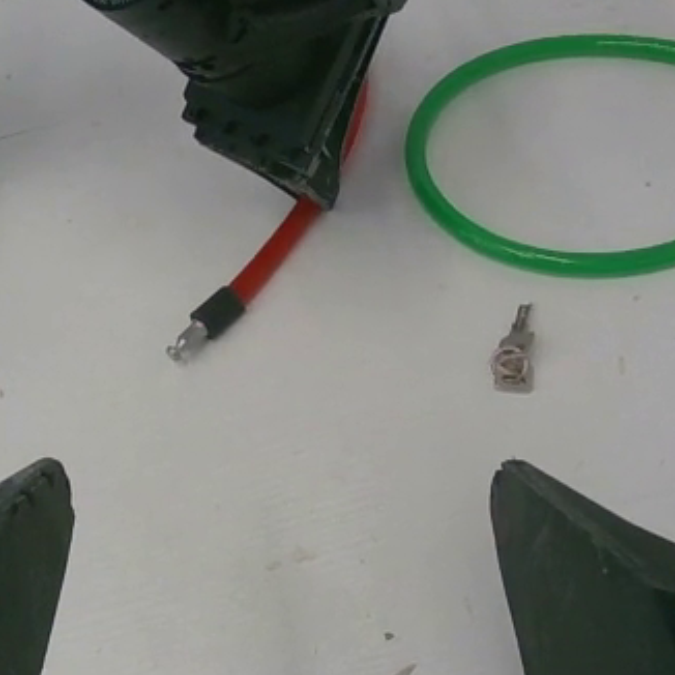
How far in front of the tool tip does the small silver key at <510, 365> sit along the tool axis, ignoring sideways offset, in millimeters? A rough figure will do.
177
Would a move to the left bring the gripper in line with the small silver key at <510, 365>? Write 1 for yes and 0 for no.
0
